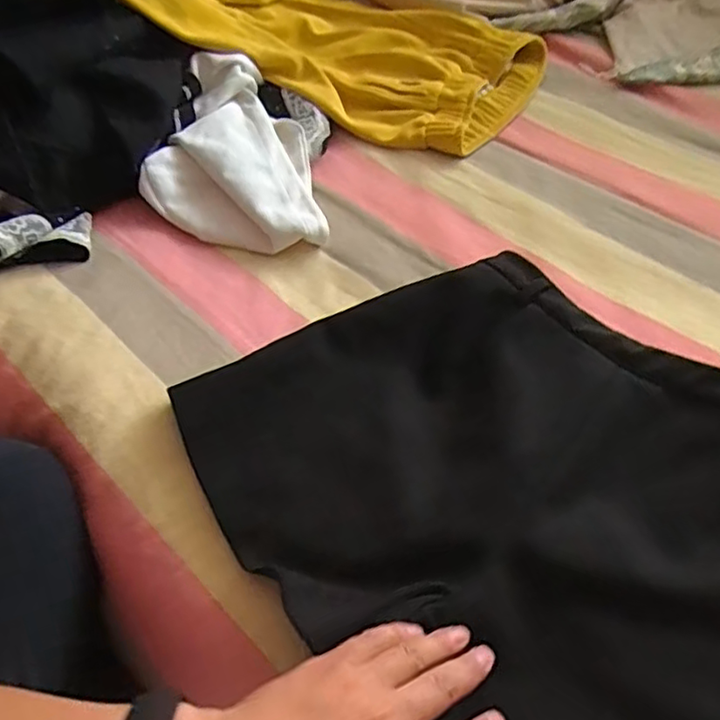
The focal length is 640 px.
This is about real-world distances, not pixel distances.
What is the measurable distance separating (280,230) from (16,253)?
25.7 centimetres

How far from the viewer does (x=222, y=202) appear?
68.7 centimetres

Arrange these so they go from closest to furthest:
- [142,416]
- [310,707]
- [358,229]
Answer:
[310,707] < [142,416] < [358,229]

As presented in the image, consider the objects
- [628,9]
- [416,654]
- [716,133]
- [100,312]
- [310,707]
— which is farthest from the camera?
[628,9]

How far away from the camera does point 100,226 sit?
0.68 meters

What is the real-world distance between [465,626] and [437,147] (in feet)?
1.84

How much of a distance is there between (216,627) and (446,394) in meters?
0.24

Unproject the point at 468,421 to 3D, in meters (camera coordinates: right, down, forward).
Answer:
(0.086, 0.049, 0.515)

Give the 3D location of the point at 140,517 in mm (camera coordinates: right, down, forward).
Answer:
(-164, 117, 485)

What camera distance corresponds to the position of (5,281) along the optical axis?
2.009 ft

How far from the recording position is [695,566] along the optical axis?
0.46 m

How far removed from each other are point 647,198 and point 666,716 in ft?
1.81

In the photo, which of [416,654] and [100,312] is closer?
[416,654]

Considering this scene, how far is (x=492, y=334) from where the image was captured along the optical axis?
0.57m

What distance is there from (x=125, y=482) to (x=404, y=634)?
245 millimetres

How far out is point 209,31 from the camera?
29.81 inches

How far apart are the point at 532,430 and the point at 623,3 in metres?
0.80

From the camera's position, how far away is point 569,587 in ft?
1.44

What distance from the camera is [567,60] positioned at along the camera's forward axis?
35.71 inches

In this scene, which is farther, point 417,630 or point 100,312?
point 100,312

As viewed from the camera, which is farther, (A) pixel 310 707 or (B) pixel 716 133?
(B) pixel 716 133

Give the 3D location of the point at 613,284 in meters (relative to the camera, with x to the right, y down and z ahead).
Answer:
(0.262, -0.079, 0.658)

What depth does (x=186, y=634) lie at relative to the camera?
0.45m
